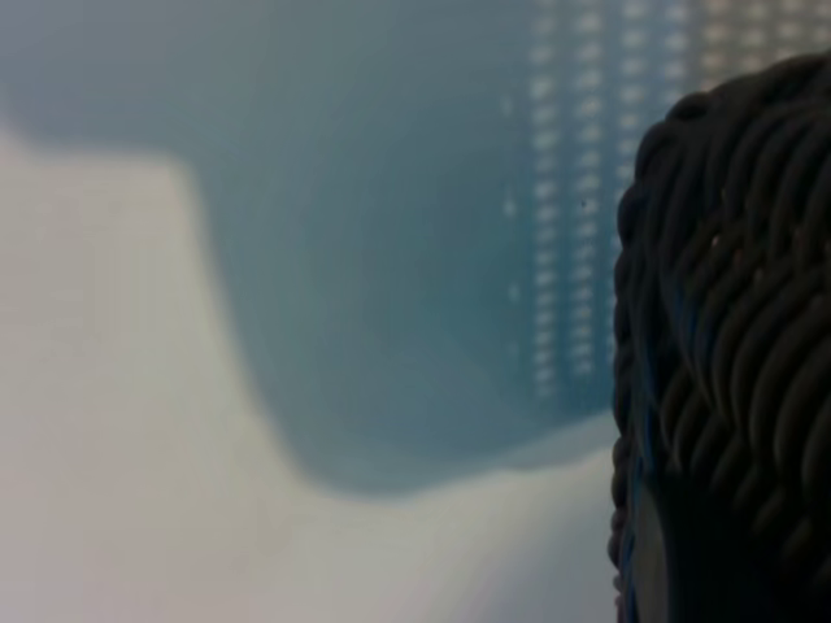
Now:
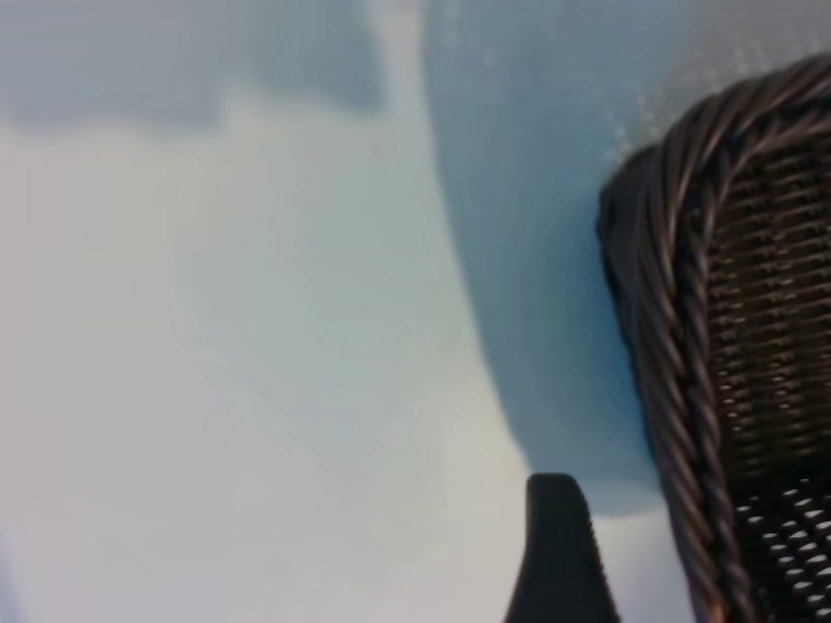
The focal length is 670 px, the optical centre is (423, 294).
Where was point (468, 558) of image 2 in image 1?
[338, 589]
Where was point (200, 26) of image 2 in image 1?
out of view
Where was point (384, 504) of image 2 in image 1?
[236, 547]
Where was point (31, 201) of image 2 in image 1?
out of view
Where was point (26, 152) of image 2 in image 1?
out of view
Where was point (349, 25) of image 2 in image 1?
out of view
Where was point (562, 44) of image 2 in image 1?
out of view
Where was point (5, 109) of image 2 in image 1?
out of view
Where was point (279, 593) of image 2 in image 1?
out of view
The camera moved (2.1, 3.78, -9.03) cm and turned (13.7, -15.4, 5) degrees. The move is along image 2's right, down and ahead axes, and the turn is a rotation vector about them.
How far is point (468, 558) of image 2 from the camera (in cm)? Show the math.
Match in image 1: (338, 589)
Lens distortion: small
With the camera's turn undone = (338, 589) rotated by (-13.7, 15.4, -5) degrees = (559, 811)
Disparity in y = 811 - 558 = 253 px
Pixels from centre = 811 - 294 = 517 px
Depth = (focal length * move down - pixels from centre * move ahead) / disparity = (670 * 3.78 - 517 * (-9.03)) / 253 = (2532.6 - (-4668.51)) / 253 = 7201.11 / 253 = 28.5 cm
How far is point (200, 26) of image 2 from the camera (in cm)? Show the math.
Match in image 1: out of view, so can't triangulate
Depth by eye: about 21.9 cm
